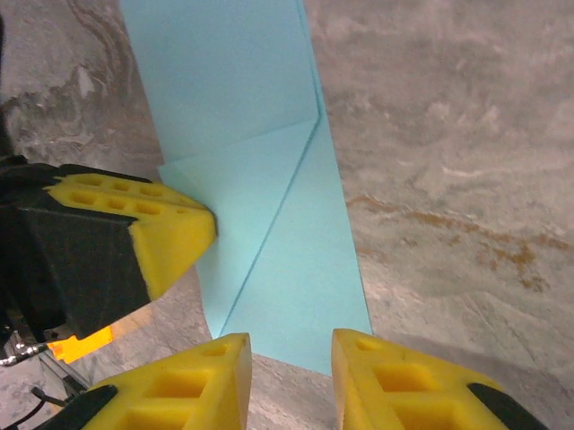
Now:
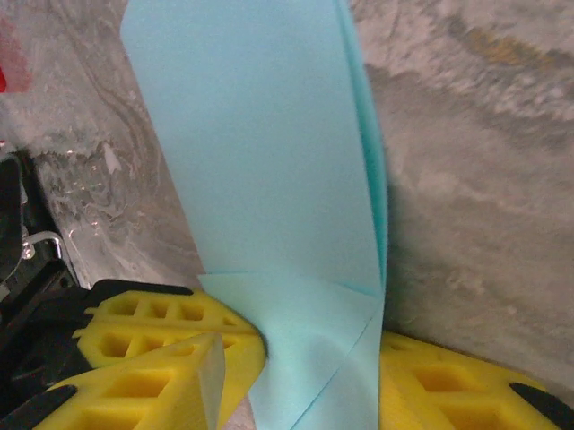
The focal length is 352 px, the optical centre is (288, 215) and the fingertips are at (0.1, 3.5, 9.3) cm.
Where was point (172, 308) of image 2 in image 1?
[133, 188]
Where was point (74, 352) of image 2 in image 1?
[46, 196]
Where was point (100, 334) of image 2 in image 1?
[68, 191]
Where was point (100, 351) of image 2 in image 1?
[71, 200]
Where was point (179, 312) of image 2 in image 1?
[140, 190]
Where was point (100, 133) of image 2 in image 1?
[76, 57]
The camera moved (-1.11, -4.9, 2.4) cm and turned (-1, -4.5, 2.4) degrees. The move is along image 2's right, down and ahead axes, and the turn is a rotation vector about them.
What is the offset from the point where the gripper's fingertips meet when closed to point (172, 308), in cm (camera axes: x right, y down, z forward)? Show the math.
In image 1: (133, 188)
Lens distortion: small
With the camera's turn undone = (133, 188) rotated by (1, 4.5, -2.4) degrees = (164, 188)
Shift in y = 188 - 308 = -120 px
Pixels from centre = 188 - 215 = -27 px
Depth = (focal length * move down - pixels from centre * move ahead) / shift = (352 * (-4.9) - (-27) * 2.4) / (-120) = (-1724.8 - (-64.8)) / (-120) = -1660 / (-120) = 13.8 cm
Right of the camera = (x - centre x) * depth / focal length = (172 - 288) * 13.8 / 352 = -4.5 cm
Down from the camera = (y - centre y) * depth / focal length = (308 - 215) * 13.8 / 352 = 3.6 cm
Offset = (right, down, depth) - fingertips = (-4.5, 3.6, 13.8) - (0.1, 3.5, 9.3) = (-4.6, 0.1, 4.5) cm
Between the fingers? no
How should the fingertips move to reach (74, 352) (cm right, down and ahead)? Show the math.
In image 1: (46, 196)
Lens distortion: small
With the camera's turn undone = (46, 196) rotated by (1, 4.5, -2.4) degrees = (84, 200)
Shift in y = 200 - 352 = -152 px
Pixels from centre = 200 - 215 = -15 px
Depth = (focal length * move down - pixels from centre * move ahead) / shift = (352 * (-4.9) - (-15) * 2.4) / (-152) = (-1724.8 - (-36)) / (-152) = -1688.8 / (-152) = 11.1 cm
Right of the camera = (x - centre x) * depth / focal length = (74 - 288) * 11.1 / 352 = -6.7 cm
Down from the camera = (y - centre y) * depth / focal length = (352 - 215) * 11.1 / 352 = 4.3 cm
Offset = (right, down, depth) - fingertips = (-6.7, 4.3, 11.1) - (0.1, 3.5, 9.3) = (-6.8, 0.8, 1.8) cm
Between the fingers? no
